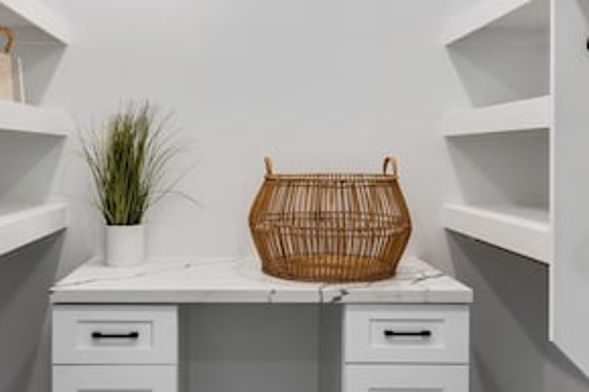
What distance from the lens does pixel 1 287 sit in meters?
2.50

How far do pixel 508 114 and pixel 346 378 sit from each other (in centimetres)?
94

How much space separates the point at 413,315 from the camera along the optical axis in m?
2.07

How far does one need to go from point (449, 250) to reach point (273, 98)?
912 millimetres

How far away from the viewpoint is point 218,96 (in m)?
2.55

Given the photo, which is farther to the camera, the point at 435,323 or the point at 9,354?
the point at 9,354

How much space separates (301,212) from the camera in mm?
2211

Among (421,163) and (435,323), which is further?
(421,163)

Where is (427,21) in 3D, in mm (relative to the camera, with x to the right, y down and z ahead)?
(516, -689, 2592)

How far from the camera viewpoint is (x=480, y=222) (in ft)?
7.36

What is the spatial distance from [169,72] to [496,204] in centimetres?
138

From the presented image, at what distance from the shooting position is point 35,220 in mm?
2099

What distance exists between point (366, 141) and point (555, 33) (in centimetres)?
102

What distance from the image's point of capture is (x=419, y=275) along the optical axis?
2279 millimetres

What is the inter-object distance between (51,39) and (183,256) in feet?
3.23

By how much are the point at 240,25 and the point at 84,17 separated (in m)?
0.61

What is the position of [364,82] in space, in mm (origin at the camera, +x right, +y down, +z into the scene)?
(269, -450, 2584)

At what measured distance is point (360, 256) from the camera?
217cm

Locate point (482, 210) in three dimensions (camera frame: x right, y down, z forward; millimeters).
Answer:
(650, 44, 2365)

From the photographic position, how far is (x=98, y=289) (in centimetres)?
200

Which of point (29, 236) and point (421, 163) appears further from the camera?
point (421, 163)
